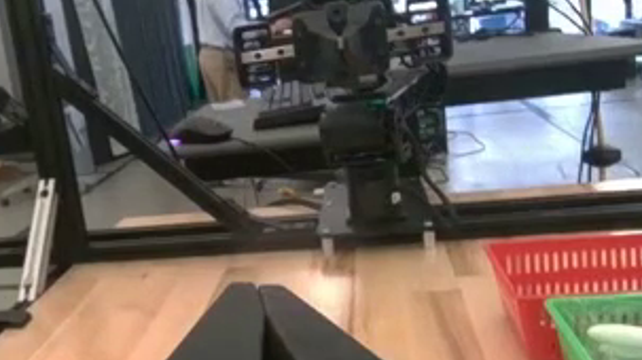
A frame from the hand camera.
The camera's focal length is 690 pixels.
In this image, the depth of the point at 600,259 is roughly 22.8 inches.
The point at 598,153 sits 53.4 inches from the camera.
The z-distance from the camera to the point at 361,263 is 28.3 inches.
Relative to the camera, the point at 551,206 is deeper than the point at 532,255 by 9.1 inches.
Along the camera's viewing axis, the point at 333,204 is 33.2 inches out.
